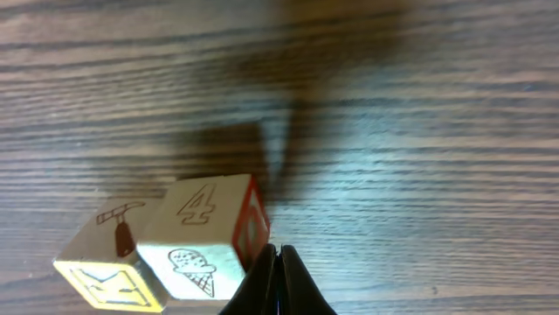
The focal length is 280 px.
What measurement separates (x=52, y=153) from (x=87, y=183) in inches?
0.64

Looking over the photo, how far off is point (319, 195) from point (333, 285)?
0.057 meters

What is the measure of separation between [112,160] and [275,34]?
76 mm

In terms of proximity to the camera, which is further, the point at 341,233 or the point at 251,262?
the point at 341,233

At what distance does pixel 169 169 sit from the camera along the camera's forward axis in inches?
4.02

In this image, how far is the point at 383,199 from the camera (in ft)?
0.320

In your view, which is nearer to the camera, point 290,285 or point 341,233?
point 290,285

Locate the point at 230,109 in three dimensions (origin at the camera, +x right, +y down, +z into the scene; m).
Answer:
(-0.014, -0.014, 0.085)

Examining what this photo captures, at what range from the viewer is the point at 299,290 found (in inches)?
2.47

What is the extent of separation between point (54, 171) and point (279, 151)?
9.1 cm

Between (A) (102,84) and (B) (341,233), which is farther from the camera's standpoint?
(B) (341,233)

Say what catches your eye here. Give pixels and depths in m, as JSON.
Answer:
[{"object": "hammer block", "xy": [109, 255], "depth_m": 0.091}]

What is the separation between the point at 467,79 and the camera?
7.1 centimetres

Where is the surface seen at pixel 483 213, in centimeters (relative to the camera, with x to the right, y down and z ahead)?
(7.0, 1.9, 9.5)

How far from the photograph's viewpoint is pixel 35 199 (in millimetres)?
123

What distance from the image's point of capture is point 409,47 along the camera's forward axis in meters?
0.069

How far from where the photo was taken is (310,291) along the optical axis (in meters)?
0.062

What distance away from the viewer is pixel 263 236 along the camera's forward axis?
101 millimetres
